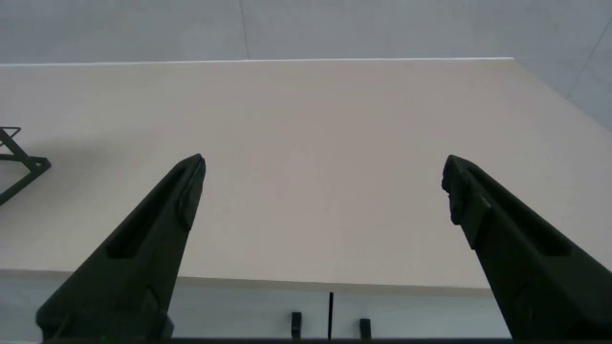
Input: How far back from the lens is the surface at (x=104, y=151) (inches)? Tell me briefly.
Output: The z-distance from the camera to the surface at (x=104, y=151) is 18.4 in.
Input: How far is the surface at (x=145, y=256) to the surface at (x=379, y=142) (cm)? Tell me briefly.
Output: Going straight from the surface at (x=145, y=256) to the surface at (x=379, y=142) covers 41.8 cm.
